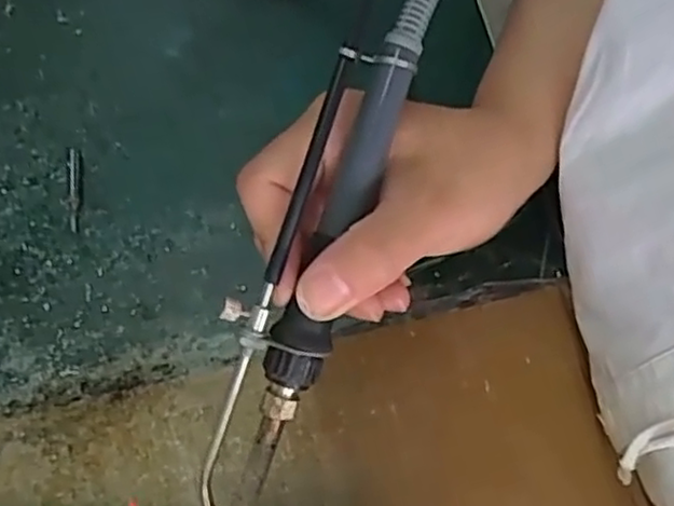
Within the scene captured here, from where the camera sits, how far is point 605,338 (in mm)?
272

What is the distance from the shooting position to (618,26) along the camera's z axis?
235mm

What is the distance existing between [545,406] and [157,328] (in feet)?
0.566

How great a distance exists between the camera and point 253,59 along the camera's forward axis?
1.256 feet

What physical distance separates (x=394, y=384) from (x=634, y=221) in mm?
121

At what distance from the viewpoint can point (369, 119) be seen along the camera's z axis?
25.6 cm

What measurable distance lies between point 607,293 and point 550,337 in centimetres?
6.1

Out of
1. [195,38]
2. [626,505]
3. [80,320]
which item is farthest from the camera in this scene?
[195,38]

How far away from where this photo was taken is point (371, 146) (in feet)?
0.837

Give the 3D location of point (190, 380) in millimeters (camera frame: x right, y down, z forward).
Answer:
(-63, 56, 319)

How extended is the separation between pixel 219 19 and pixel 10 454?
0.227 metres

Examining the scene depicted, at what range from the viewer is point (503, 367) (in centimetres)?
32.0

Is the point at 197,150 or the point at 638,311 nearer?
the point at 638,311

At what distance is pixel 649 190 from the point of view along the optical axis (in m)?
0.245

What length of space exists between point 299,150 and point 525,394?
0.148 metres

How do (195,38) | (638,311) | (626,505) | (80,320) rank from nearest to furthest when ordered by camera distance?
(638,311) < (626,505) < (80,320) < (195,38)

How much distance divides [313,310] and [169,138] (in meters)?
0.163

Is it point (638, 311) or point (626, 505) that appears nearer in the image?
point (638, 311)

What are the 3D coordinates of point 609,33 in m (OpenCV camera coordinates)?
(0.085, -0.067, 0.240)

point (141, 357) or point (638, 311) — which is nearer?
point (638, 311)

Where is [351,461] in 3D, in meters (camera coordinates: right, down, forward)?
(0.006, 0.088, 0.307)

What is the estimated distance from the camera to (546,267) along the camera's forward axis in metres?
0.339

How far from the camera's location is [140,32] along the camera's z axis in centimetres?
37.5
